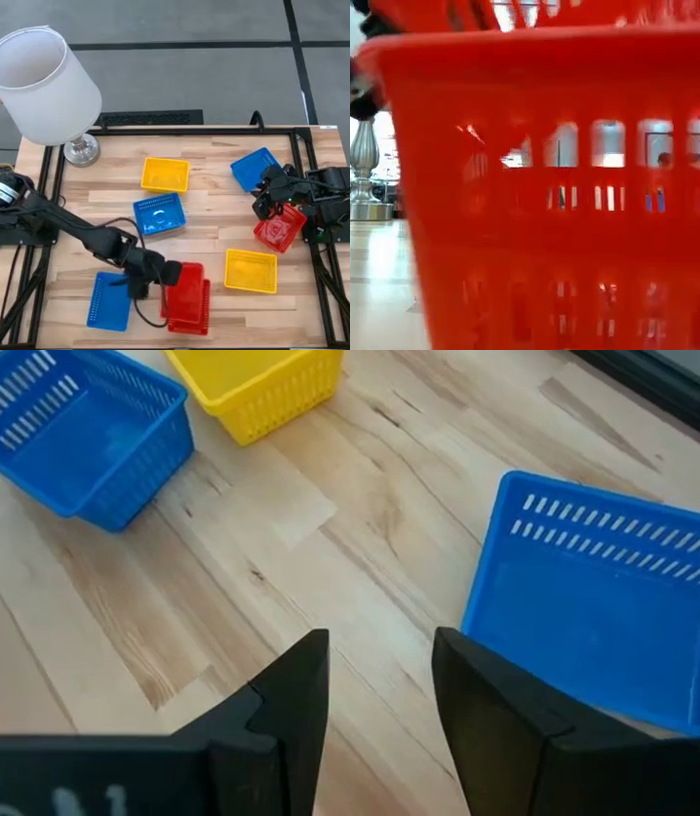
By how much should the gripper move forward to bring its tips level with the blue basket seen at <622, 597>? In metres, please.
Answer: 0.152 m.
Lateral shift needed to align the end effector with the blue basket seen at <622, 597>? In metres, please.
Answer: Right: 0.161 m.
